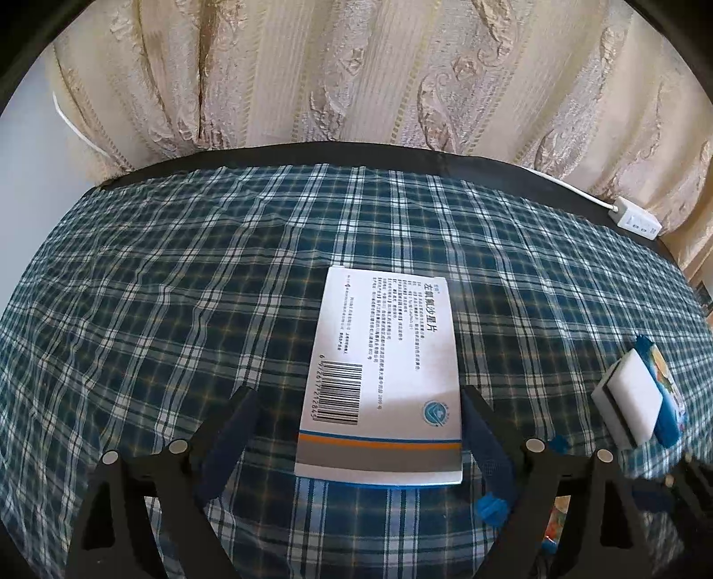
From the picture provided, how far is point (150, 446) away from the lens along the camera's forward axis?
0.096m

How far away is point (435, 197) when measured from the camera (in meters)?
0.228

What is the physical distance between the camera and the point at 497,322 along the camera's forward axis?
151 millimetres

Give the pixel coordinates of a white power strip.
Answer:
(637, 221)

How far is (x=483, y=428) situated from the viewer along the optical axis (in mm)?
81

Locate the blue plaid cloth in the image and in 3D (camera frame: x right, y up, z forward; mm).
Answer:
(178, 312), at (-110, 1, 143)

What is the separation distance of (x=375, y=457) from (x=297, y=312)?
0.088m

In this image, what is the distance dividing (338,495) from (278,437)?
0.037 meters

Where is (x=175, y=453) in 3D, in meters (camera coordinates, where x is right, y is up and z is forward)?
(-0.058, -0.045, 0.065)

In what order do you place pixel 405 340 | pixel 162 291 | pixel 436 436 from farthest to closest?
1. pixel 162 291
2. pixel 405 340
3. pixel 436 436

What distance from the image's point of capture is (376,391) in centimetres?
10.2

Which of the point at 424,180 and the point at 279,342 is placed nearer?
the point at 279,342

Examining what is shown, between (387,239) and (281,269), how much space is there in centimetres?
7.6

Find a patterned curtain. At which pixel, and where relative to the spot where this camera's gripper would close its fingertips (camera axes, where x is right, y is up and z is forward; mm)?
(357, 80), offset (-1, 282, 84)

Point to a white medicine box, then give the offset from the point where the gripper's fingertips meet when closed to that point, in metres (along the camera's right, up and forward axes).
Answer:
(379,379), offset (0.008, 0.009, -0.025)

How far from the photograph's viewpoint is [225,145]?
276mm

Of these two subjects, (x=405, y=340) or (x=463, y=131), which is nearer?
(x=405, y=340)

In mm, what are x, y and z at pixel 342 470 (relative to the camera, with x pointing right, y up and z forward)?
(-6, -56, 86)

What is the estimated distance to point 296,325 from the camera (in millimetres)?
143

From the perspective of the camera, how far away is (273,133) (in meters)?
0.270

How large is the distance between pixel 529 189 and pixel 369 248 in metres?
0.250
